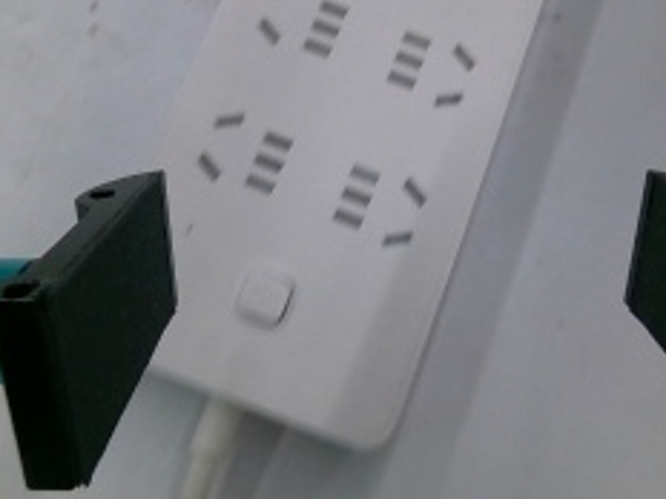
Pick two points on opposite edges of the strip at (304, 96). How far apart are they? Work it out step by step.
Real size ≈ 8.4 cm
Edge pixels: (197, 60), (485, 158)
Apparent size = sqrt((485 - 197)^2 + (158 - 60)^2) = 304 px
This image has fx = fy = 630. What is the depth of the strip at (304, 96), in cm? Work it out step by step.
Distance from the camera = focal length * real size / apparent size = 630 * 8.4 / 304 = 17.4 cm
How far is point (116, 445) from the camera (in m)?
0.179
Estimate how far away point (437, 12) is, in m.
0.178
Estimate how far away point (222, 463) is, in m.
0.180
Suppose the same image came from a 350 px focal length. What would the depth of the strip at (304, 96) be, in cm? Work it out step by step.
Distance from the camera = focal length * real size / apparent size = 350 * 8.4 / 304 = 9.7 cm
